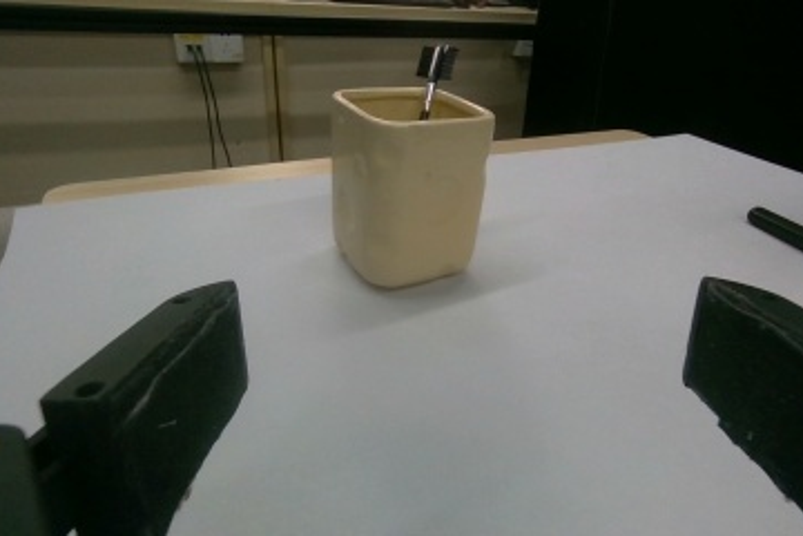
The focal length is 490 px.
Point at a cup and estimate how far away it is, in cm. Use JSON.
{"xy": [409, 161], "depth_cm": 26.3}
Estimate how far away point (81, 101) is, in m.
1.192
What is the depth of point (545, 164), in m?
0.551
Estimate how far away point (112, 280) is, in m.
0.300
